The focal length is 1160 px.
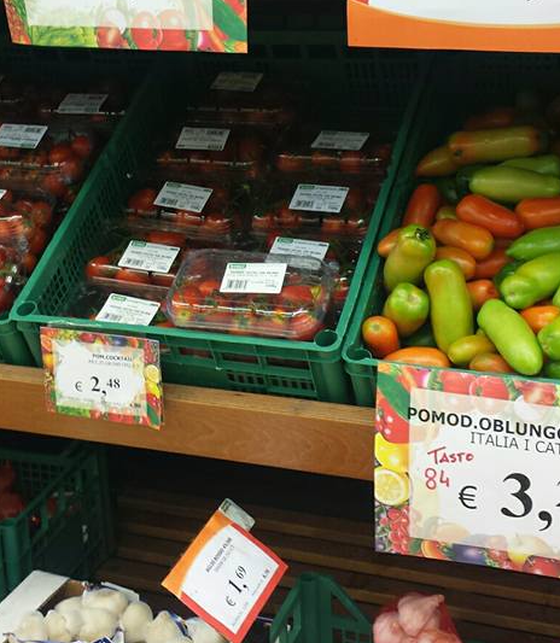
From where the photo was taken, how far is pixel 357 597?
186cm

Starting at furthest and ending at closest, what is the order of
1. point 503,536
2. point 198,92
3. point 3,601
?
point 198,92
point 3,601
point 503,536

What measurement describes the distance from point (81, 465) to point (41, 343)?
54cm

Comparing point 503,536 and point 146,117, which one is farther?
point 146,117

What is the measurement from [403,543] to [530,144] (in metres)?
0.60

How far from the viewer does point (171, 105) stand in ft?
6.56

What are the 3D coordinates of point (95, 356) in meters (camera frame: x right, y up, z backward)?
(-0.23, -0.04, -1.44)

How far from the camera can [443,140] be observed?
180cm

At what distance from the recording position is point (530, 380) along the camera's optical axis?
1231 millimetres

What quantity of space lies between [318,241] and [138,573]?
698mm

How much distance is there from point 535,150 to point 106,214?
652 millimetres

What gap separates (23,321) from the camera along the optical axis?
149 cm

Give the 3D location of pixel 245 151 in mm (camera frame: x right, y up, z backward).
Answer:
(-54, 270, -1819)

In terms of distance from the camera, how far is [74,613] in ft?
5.35

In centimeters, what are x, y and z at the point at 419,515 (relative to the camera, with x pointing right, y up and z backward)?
(15, -22, -132)

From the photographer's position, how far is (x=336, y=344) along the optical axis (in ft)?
4.47

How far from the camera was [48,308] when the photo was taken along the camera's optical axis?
1.62 m

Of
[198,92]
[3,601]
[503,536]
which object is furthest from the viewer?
[198,92]

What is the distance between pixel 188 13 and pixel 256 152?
0.60 metres

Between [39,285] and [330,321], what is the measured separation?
0.40 m

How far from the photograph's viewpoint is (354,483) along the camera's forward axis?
2111 millimetres

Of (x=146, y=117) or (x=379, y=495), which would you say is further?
(x=146, y=117)

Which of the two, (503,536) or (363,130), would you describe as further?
(363,130)
